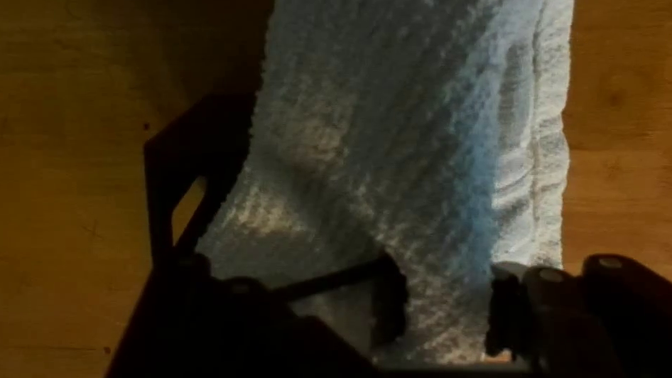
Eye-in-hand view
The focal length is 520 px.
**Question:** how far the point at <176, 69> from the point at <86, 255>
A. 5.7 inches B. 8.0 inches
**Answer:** A

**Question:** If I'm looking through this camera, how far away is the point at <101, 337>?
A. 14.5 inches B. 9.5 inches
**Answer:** A

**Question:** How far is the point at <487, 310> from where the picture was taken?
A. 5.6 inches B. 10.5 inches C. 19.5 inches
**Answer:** A

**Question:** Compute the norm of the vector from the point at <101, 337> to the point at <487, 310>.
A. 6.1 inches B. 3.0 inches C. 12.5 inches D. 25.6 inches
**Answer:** C

